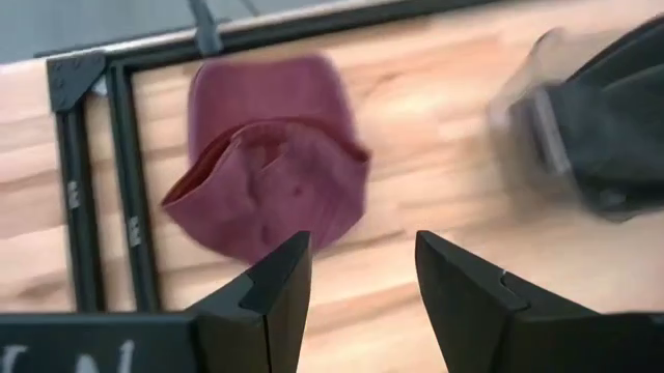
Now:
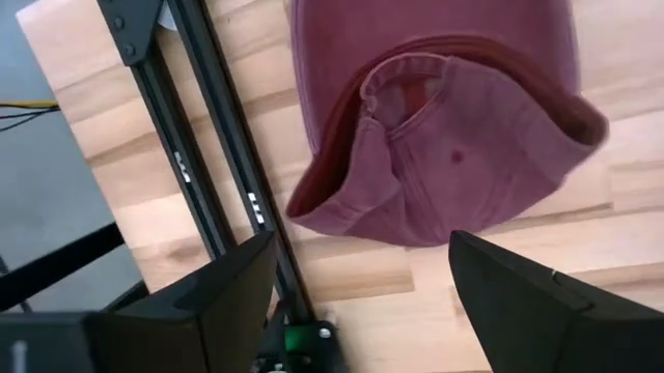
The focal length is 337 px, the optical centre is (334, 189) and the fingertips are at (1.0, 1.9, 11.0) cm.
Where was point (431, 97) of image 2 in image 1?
[282, 153]
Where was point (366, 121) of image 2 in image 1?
[233, 151]
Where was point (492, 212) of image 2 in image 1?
[322, 235]
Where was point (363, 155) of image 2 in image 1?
[225, 167]
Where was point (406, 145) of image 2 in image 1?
[264, 182]
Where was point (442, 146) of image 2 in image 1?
[287, 184]
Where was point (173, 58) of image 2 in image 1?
[95, 116]
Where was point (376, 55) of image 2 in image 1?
[245, 120]
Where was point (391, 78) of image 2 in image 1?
[256, 137]
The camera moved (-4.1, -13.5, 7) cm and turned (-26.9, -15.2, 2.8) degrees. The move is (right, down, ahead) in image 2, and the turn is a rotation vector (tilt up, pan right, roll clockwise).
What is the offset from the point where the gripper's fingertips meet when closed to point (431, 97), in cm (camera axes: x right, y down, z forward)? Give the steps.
Same point in image 1: (282, 153)
Lens distortion: small
Without the rotation = (282, 153) rotated by (26.9, 15.2, -2.8) degrees = (366, -29)
Parallax in y = -29 − 97 = -126 px
Pixels from centre = -29 − 189 = -218 px
Depth = (focal length × move down − pixels from centre × move ahead) ÷ parallax = (337 × (-13.5) − (-218) × 7) ÷ (-126) = (-4549.5 − (-1526)) ÷ (-126) = -3023.5 ÷ (-126) = 24.0 cm
Right of the camera = (x − centre x) × depth ÷ focal length = (431 − 334) × 24.0 ÷ 337 = 6.9 cm
Down from the camera = (y − centre y) × depth ÷ focal length = (97 − 189) × 24.0 ÷ 337 = -6.6 cm
Offset = (right, down, depth) − fingertips = (6.9, -6.6, 24.0) − (1.0, 1.9, 11.0) = (5.9, -8.5, 13.0) cm
If I closed now, would that point be between the fingertips? no
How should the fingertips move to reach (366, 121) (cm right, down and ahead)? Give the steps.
Same point in image 1: (233, 151)
Lens distortion: small
Without the rotation = (233, 151) rotated by (26.9, 15.2, -2.8) degrees = (311, -23)
Parallax in y = -23 − 121 = -144 px
Pixels from centre = -23 − 189 = -212 px
Depth = (focal length × move down − pixels from centre × move ahead) ÷ parallax = (337 × (-13.5) − (-212) × 7) ÷ (-144) = (-4549.5 − (-1484)) ÷ (-144) = -3065.5 ÷ (-144) = 21.3 cm
Right of the camera = (x − centre x) × depth ÷ focal length = (366 − 334) × 21.3 ÷ 337 = 2.0 cm
Down from the camera = (y − centre y) × depth ÷ focal length = (121 − 189) × 21.3 ÷ 337 = -4.3 cm
Offset = (right, down, depth) − fingertips = (2.0, -4.3, 21.3) − (1.0, 1.9, 11.0) = (1.0, -6.2, 10.3) cm
If I closed now, would that point be between the fingertips? no
